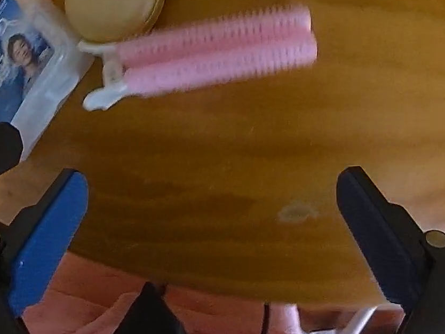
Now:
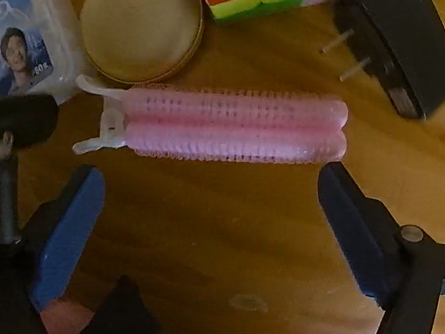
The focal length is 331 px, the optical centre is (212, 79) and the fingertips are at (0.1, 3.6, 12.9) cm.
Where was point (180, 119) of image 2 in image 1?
[167, 56]
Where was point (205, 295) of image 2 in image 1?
[253, 218]
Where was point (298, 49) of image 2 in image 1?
out of view
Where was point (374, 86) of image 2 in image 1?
out of view
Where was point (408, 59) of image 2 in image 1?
out of view
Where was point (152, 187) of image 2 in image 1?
[165, 126]
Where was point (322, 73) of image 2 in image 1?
out of view
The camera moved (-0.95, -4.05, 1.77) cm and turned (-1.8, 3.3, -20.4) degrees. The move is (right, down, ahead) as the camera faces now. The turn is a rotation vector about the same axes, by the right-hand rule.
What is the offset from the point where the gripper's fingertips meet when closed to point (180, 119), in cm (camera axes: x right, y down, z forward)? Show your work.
Same point in image 1: (167, 56)
Lens distortion: small
Without the rotation = (167, 56) rotated by (1.8, -3.3, 20.4) degrees = (160, 28)
Parallax in y = 28 - 119 = -91 px
Pixels from centre = 28 - 79 = -51 px
Depth = (focal length × move down - pixels from centre × move ahead) / parallax = (331 × (-4.05) - (-51) × 1.77) / (-91) = (-1340.55 - (-90.27)) / (-91) = -1250.28 / (-91) = 13.7 cm
Right of the camera = (x - centre x) × depth / focal length = (180 - 212) × 13.7 / 331 = -1.3 cm
Down from the camera = (y - centre y) × depth / focal length = (119 - 79) × 13.7 / 331 = 1.7 cm
From the fingertips = (right, down, depth) - fingertips = (-1.3, 1.7, 13.7) - (0.1, 3.6, 12.9) = (-1.4, -1.9, 0.8) cm
Between the fingers? maybe
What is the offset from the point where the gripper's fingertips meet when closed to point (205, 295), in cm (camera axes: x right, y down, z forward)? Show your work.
Same point in image 1: (253, 218)
Lens distortion: too large to triangulate
Estimated depth ≈ 13.7 cm
Right of the camera ≈ -0.3 cm
Down from the camera ≈ 10.6 cm
From the fingertips = (right, down, depth) - fingertips = (-0.3, 10.6, 13.7) - (0.1, 3.6, 12.9) = (-0.4, 7.0, 0.8) cm
Between the fingers? no
